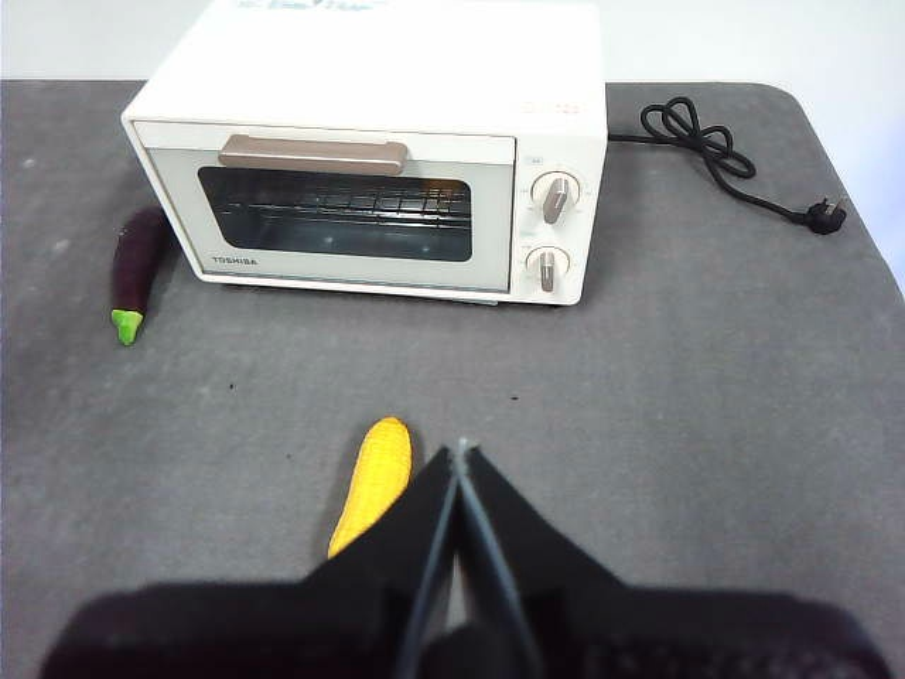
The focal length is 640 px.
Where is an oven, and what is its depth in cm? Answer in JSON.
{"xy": [352, 129], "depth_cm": 46.2}
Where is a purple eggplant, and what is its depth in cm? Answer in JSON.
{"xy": [135, 270], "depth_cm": 61.0}
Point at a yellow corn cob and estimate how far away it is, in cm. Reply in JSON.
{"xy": [372, 484], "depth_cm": 45.0}
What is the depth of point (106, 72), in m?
0.892
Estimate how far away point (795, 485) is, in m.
0.495
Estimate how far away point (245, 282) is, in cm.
60.3
